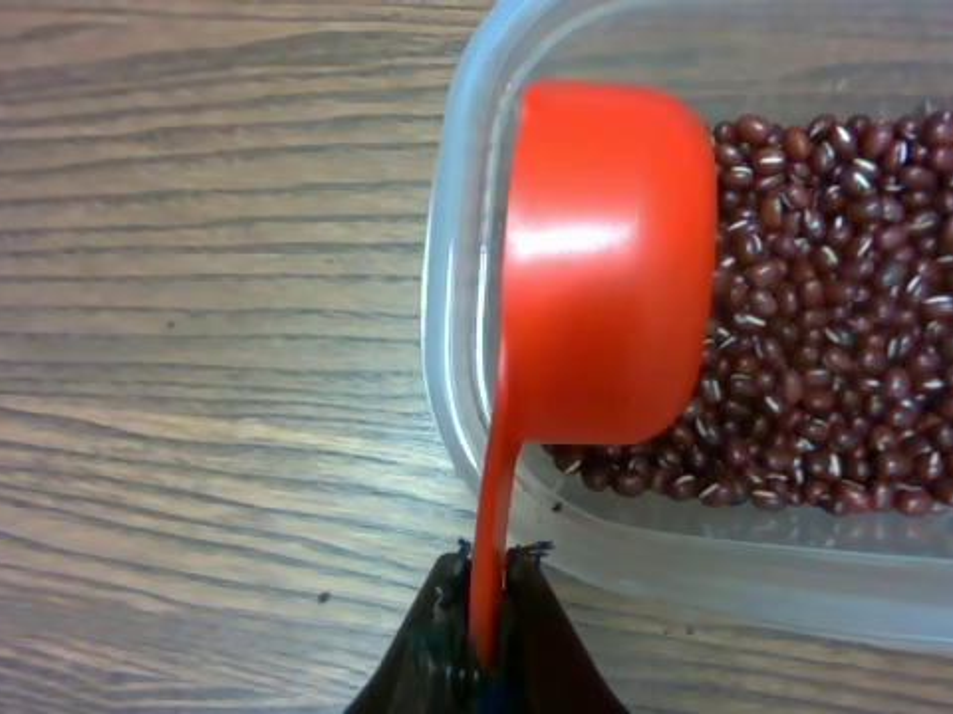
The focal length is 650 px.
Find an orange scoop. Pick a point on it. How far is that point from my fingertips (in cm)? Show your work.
Where the fingertips would meet: pixel (502, 590), depth ≈ 9.5 cm
Orange scoop: pixel (612, 191), depth ≈ 8.9 cm
Ahead = object depth − fingertip depth = 8.9 − 9.5 = -0.6 cm
Right of the fingertips ≈ 1.5 cm
Down from the fingertips ≈ -5.7 cm
Straight-line distance = √(ahead² + right² + down²) = √((-0.6)² + 1.5² + (-5.7)²) = 5.9 cm
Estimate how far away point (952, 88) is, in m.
0.177
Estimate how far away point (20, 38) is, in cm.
20.3
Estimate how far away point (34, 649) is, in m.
0.181
